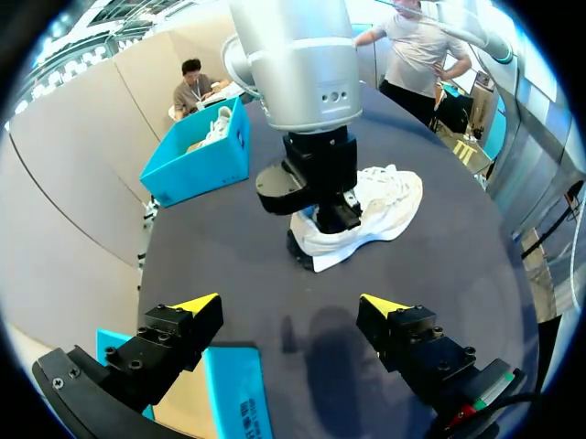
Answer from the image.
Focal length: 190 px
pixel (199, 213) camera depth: 19 in
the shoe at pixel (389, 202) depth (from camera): 11 in
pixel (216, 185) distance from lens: 20 in
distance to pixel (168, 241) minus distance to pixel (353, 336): 7 in
